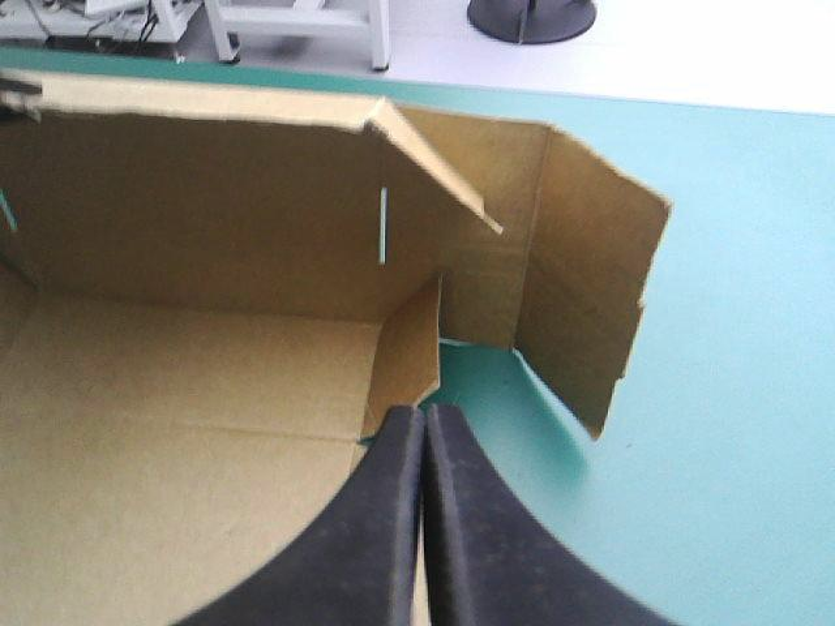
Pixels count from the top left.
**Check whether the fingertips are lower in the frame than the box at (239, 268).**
yes

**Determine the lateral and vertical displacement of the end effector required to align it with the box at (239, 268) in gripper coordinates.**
left by 0.123 m / down by 0.074 m

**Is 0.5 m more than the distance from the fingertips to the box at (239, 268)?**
yes

